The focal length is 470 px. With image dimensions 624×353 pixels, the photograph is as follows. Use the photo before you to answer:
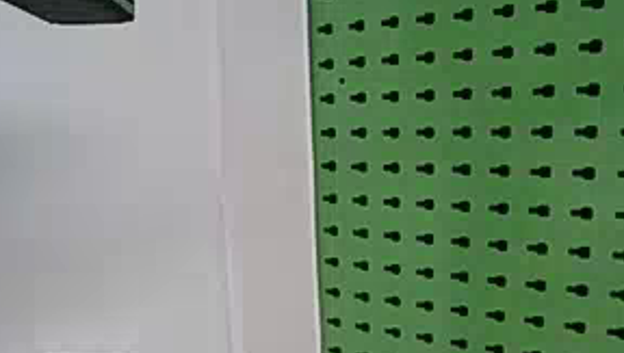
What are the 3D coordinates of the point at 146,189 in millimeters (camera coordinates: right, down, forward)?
(-151, 12, 446)

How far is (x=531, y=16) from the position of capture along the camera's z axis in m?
0.548

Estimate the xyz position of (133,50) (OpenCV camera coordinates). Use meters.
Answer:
(-0.156, -0.110, 0.431)

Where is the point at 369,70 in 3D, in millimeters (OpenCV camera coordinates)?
(82, -149, 659)

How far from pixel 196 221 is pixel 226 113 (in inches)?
5.02

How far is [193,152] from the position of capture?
0.498 meters

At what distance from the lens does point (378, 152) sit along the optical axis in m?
0.666

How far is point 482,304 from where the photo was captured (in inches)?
24.25

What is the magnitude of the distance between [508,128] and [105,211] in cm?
46.6

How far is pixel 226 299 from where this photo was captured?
1.805 ft

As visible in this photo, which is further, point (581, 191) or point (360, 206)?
point (360, 206)

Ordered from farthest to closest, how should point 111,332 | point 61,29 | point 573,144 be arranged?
point 573,144, point 111,332, point 61,29

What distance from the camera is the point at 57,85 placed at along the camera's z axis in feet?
1.220

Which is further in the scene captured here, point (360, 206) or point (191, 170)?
point (360, 206)

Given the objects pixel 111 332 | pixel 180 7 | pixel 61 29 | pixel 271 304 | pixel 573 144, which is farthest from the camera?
pixel 271 304

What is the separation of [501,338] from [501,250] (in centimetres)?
12.4

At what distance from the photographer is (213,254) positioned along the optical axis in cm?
52.9

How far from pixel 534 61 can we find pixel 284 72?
32.1 cm

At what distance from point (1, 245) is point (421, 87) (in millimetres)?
490

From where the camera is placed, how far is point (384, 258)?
67.9 centimetres

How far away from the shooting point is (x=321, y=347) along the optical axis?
750 mm

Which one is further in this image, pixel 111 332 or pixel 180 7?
pixel 180 7

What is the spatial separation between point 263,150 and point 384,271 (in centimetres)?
25.4
